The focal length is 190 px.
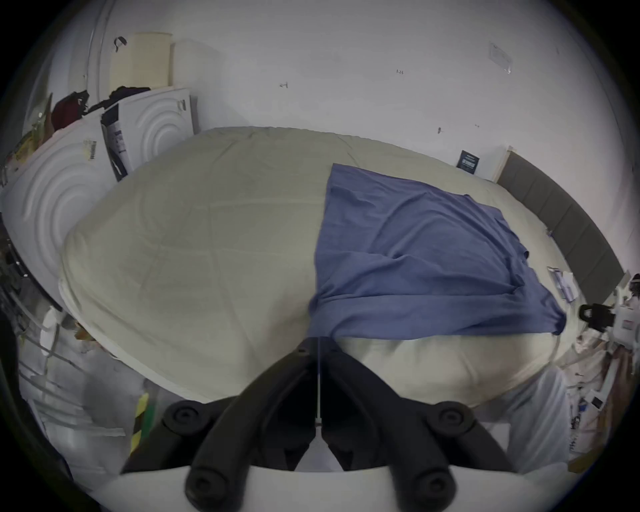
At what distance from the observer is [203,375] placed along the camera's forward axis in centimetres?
13.8

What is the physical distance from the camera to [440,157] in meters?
1.00

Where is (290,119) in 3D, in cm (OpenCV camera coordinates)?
(-18.3, -83.7, 95.5)

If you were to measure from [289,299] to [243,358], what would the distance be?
0.08 m

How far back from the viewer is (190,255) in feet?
0.74

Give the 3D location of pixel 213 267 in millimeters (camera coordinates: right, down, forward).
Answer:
(-138, 13, 220)

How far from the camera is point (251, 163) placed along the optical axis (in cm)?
42.8

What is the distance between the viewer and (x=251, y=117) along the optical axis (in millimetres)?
943

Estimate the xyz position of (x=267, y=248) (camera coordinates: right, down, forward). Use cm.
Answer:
(-7.1, -1.1, 24.8)

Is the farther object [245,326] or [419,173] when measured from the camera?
[419,173]

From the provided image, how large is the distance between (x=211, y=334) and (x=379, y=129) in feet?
4.11

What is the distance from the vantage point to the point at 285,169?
410 millimetres

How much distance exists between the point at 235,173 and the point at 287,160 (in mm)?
143

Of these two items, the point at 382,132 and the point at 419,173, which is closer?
the point at 419,173

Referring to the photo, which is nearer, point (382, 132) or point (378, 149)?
point (378, 149)

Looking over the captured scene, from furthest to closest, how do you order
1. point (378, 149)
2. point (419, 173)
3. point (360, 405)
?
1. point (378, 149)
2. point (419, 173)
3. point (360, 405)

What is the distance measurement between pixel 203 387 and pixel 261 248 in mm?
183

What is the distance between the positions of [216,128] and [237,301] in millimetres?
1057

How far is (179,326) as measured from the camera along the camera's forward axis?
0.17m

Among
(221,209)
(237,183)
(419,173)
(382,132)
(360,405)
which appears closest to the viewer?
(360,405)

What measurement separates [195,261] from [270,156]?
374 mm

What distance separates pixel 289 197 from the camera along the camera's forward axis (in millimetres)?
330

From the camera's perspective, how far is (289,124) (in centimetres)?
97.8
